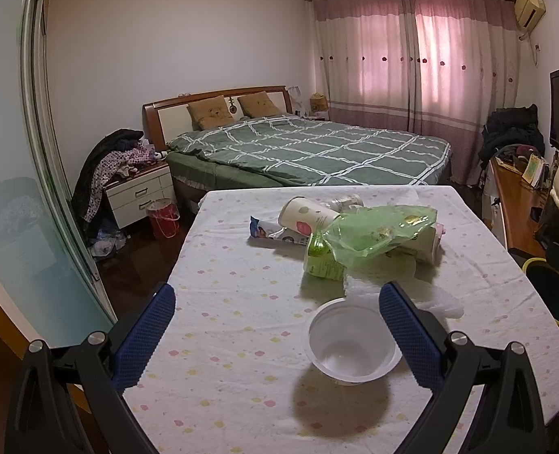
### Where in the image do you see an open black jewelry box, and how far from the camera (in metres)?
I can't tell, because I don't see any open black jewelry box.

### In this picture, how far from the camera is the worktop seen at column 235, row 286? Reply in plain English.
The picture puts the worktop seen at column 235, row 286 at a depth of 0.346 m.

